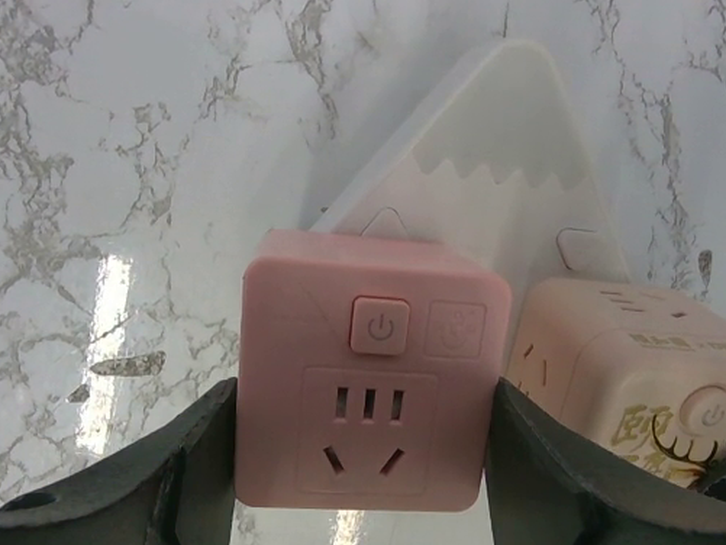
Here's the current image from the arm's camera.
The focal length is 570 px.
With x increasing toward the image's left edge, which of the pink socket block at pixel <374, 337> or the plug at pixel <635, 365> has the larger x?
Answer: the pink socket block
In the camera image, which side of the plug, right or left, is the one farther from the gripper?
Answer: right
